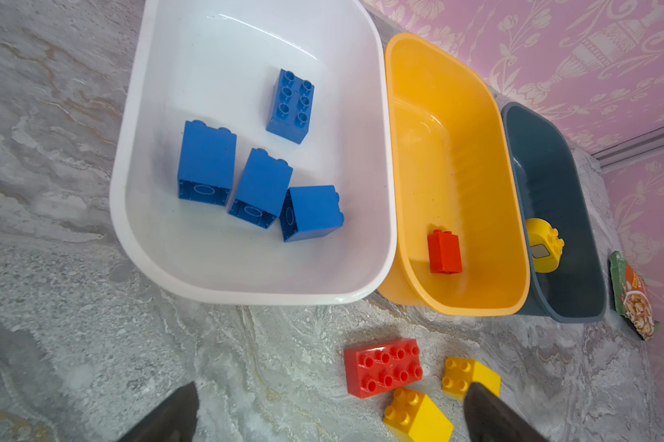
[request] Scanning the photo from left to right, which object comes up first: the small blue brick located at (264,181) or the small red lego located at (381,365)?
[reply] the small blue brick
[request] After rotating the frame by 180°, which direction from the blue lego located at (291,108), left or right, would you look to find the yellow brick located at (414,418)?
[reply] left
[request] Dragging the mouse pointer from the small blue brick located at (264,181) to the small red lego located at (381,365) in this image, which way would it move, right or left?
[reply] right
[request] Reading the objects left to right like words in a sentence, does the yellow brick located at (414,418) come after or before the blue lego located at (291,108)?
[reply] after
